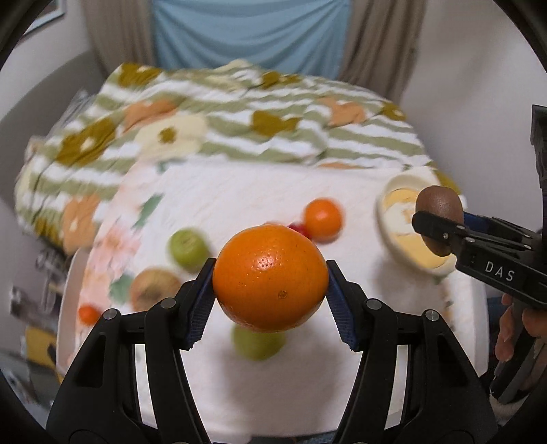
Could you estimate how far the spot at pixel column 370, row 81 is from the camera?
Looks like 114.5 centimetres.

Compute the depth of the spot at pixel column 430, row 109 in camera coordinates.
I'd estimate 81.4 centimetres.

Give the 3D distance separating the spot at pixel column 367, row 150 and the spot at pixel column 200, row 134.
Straight line: 60.6 centimetres.

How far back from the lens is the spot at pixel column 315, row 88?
92.5 centimetres, roughly.

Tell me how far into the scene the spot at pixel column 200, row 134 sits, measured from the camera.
Looks like 66.9 centimetres.

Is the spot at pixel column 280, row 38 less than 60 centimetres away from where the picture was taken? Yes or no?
no

